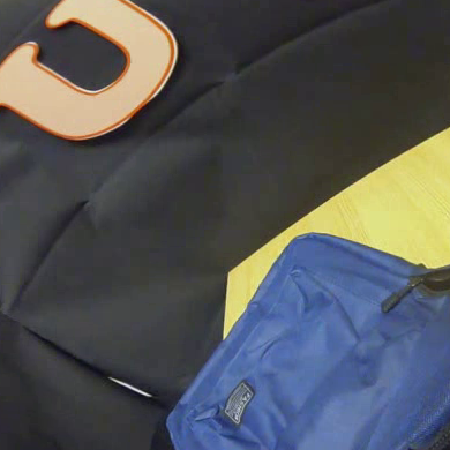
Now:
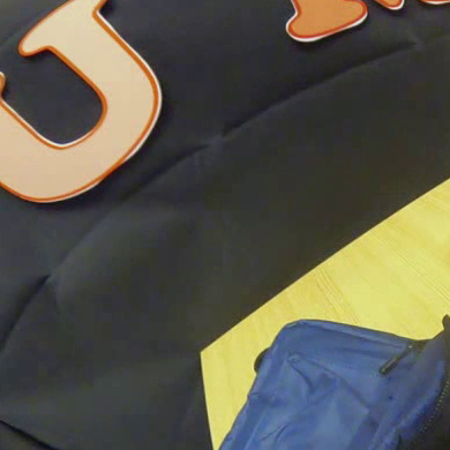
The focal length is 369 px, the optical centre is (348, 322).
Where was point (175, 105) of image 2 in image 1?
[191, 52]
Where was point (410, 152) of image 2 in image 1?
[427, 84]
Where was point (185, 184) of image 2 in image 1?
[206, 116]
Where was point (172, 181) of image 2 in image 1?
[194, 115]
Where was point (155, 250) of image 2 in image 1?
[181, 177]
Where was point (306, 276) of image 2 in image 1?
[329, 201]
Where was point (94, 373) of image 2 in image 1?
[124, 289]
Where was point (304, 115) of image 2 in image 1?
[313, 52]
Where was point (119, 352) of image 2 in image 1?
[149, 271]
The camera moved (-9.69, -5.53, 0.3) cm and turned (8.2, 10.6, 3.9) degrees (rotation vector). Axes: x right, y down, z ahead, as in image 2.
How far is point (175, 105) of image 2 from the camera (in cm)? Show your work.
Match in image 1: (191, 52)
Lens distortion: too large to triangulate
Depth by eye ≈ 36.2 cm
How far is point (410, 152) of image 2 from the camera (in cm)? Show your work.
Match in image 1: (427, 84)
Lens distortion: too large to triangulate
Depth by eye ≈ 55.2 cm
